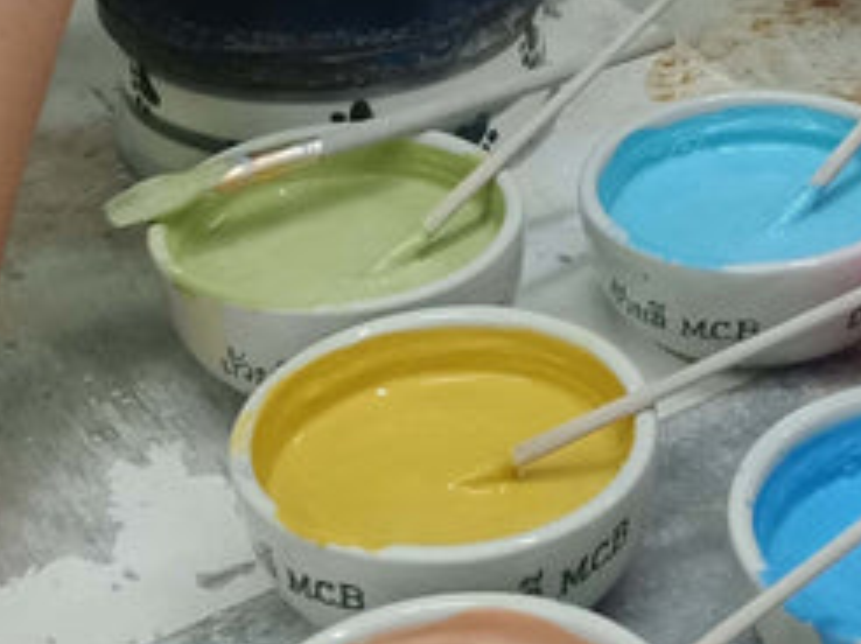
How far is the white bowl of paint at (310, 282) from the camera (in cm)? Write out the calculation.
Edge pixels: (170, 320), (519, 192)
Physical size across the view ≈ 17.5 cm
Apparent size = √((519 - 170)² + (320 - 192)²) = 372 px
Focal length ≈ 2240 px
Depth = focal length × physical size / apparent size = 2240 × 17.5 / 372 = 105.4 cm
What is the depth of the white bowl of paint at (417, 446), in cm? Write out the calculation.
Edge pixels: (229, 465), (653, 465)
Physical size across the view ≈ 17.4 cm
Apparent size = 653 - 229 = 424 px
Depth = focal length × physical size / apparent size = 2240 × 17.4 / 424 = 91.9 cm
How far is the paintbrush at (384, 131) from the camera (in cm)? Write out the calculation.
Edge pixels: (104, 216), (660, 35)
Physical size across the view ≈ 28.2 cm
Apparent size = √((660 - 104)² + (216 - 35)²) = 585 px
Depth = focal length × physical size / apparent size = 2240 × 28.2 / 585 = 108.0 cm
